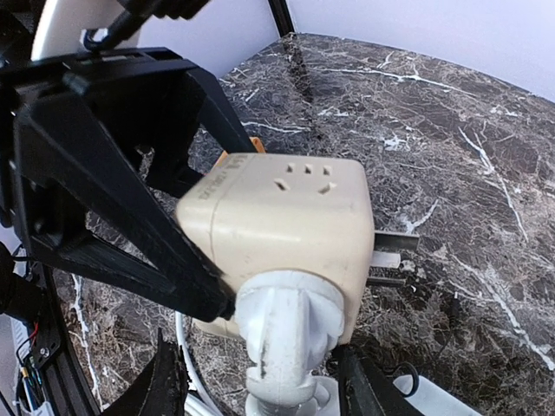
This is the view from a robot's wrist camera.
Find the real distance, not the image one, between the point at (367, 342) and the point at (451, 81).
Approx. 39.5 cm
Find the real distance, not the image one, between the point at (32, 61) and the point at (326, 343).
Approx. 12.8 cm
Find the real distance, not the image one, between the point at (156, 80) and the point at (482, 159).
Approx. 34.0 cm
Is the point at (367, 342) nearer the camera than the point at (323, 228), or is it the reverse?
The point at (323, 228)
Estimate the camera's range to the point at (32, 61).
Approx. 7.0 cm
